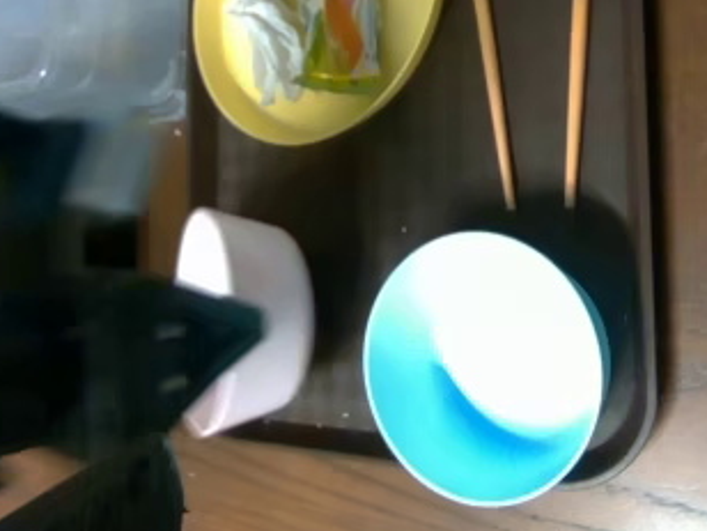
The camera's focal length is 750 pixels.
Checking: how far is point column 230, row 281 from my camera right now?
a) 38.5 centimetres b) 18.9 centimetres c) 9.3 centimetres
a) 38.5 centimetres
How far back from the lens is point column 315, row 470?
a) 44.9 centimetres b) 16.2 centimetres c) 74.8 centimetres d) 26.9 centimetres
a) 44.9 centimetres
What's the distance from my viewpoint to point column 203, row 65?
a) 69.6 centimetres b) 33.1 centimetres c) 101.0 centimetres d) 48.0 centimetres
d) 48.0 centimetres
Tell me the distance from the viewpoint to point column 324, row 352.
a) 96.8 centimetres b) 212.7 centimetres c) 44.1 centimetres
c) 44.1 centimetres
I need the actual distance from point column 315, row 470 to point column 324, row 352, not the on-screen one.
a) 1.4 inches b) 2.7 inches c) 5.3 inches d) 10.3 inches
b) 2.7 inches
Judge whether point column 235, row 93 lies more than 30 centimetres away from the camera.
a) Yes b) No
a) Yes
